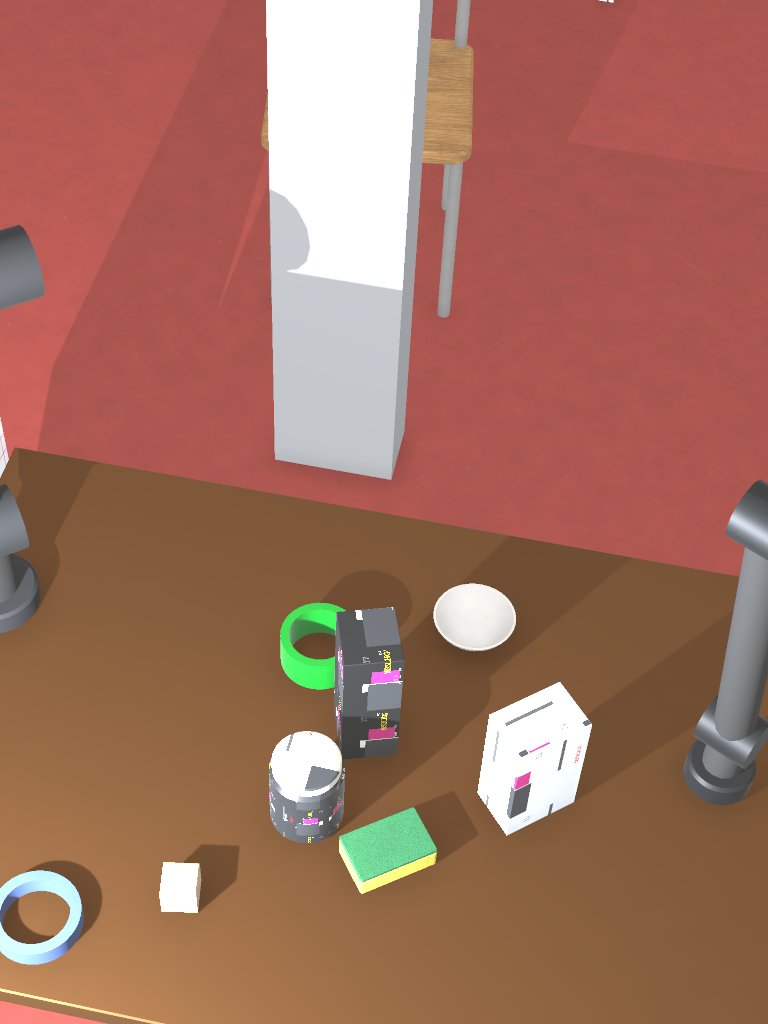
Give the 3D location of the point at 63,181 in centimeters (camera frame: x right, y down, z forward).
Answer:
(-78.1, -80.6, 406.3)

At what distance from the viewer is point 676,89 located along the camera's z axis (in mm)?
4404

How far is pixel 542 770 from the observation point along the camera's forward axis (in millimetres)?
1850

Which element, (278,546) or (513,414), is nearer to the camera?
(278,546)

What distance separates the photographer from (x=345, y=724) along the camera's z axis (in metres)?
1.93

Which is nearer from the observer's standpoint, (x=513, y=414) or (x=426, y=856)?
(x=426, y=856)

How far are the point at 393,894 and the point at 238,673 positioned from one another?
13.89 inches

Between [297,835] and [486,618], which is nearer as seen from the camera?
[297,835]

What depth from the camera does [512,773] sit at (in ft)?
6.03

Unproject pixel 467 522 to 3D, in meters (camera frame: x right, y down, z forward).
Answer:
(0.170, 0.021, 3.400)

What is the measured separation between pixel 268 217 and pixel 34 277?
7.265 ft

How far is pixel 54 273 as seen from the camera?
3845 mm

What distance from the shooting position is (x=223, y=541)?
2196 mm

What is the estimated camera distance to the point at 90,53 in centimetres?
441.3

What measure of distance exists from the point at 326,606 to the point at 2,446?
549 millimetres

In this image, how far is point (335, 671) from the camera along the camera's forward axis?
1962 millimetres

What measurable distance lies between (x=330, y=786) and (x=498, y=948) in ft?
0.84
